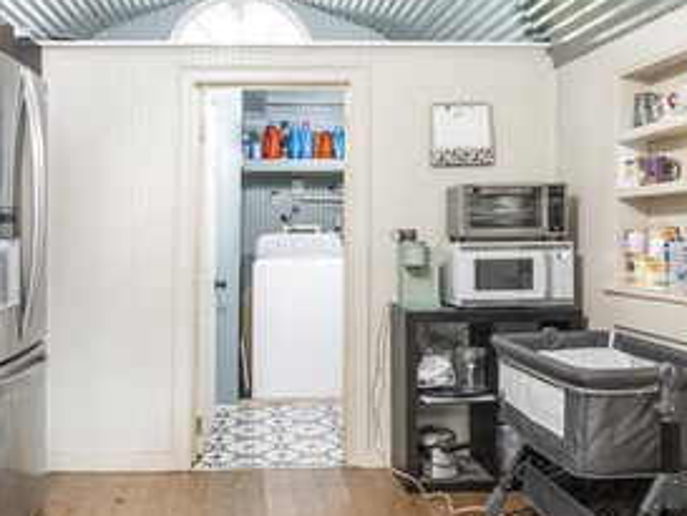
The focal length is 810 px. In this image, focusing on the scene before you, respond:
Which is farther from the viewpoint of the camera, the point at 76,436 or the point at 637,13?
the point at 76,436

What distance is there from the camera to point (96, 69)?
4112 mm

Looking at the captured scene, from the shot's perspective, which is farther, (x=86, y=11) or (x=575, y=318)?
(x=86, y=11)

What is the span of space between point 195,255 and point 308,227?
7.46 ft

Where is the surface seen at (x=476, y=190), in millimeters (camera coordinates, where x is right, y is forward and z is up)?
(613, 3813, 305)

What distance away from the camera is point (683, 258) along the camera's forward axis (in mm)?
3082

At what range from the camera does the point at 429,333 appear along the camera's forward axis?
163 inches

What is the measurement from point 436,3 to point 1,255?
2820 mm

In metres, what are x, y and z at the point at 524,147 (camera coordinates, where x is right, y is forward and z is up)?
(0.93, 4.26, 0.56)

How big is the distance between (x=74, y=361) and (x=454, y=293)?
1948 mm

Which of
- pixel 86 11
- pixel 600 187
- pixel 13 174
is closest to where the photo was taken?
pixel 13 174

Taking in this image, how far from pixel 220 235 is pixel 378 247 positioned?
1.91 meters

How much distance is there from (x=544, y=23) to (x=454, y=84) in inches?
20.8

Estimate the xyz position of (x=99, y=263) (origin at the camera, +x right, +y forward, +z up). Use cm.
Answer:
(-125, 408, -3)

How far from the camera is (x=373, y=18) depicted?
5.62 metres

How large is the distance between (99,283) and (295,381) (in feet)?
7.20

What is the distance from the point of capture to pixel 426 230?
4.23 m

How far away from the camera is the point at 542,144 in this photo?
4264mm

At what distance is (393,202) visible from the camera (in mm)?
4213

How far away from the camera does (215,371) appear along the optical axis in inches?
208

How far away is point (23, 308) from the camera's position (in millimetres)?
2916

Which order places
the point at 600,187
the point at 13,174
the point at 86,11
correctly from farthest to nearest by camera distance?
the point at 86,11, the point at 600,187, the point at 13,174
